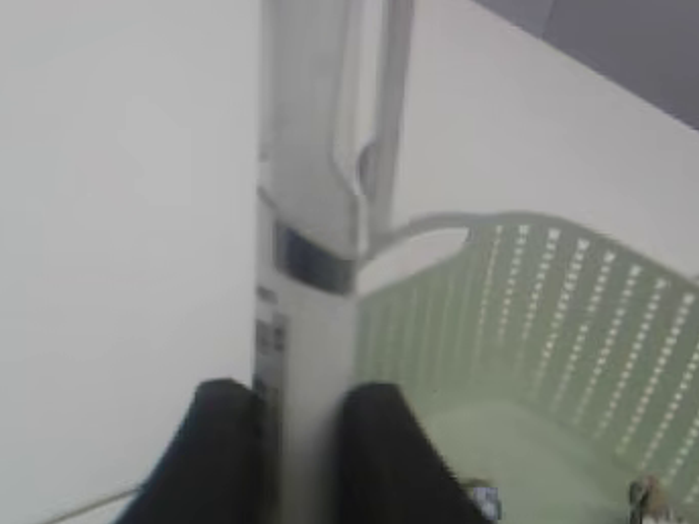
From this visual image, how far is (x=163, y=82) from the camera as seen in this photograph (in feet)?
2.135

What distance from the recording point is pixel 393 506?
0.300 feet

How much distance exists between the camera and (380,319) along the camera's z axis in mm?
388

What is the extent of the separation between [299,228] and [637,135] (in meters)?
0.623

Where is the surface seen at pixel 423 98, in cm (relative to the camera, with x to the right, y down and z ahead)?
(5.1, -11.3, 68.8)

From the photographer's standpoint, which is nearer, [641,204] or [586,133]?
[641,204]

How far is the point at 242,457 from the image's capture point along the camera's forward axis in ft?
0.327

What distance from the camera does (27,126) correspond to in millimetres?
578

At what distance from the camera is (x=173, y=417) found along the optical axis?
1.354 ft

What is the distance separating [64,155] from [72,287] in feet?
0.397

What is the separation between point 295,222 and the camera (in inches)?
4.09

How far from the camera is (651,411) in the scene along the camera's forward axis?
41.3 centimetres

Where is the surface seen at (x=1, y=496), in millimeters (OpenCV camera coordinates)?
(-128, 86, 368)

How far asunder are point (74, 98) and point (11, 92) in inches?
1.53

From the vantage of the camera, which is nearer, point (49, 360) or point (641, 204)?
point (49, 360)

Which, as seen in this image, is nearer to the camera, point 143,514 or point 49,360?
point 143,514

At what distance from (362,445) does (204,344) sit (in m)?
0.355

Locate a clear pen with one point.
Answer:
(318, 45)
